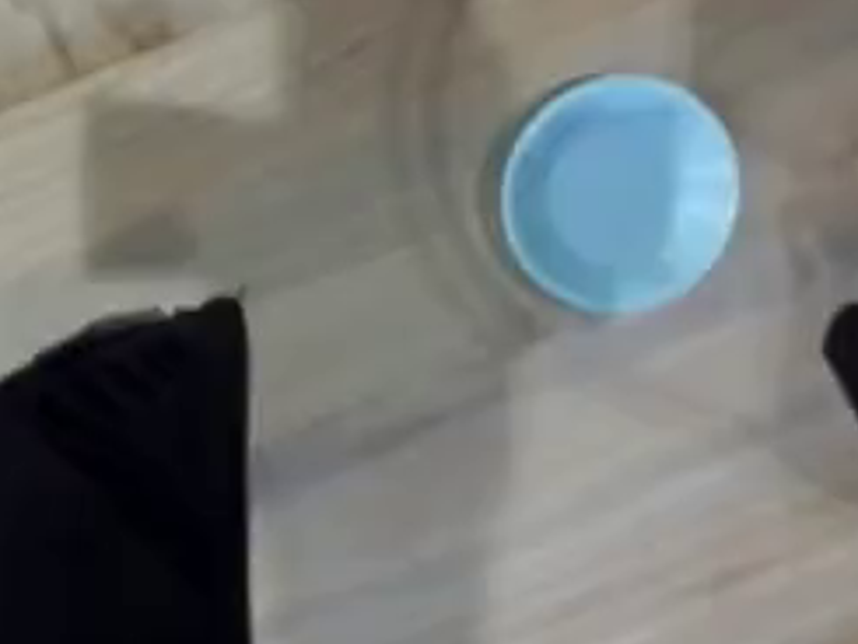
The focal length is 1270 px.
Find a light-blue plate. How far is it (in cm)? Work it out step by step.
Location: (618, 187)
Endpoints: (499, 196), (737, 196)
Apparent size = 737 - 499 = 238 px
Real size: about 8.0 cm
Distance = focal length * real size / apparent size = 1270 * 8.0 / 238 = 42.7 cm
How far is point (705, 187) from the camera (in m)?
0.421
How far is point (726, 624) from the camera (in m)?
0.458
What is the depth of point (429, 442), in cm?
44.0
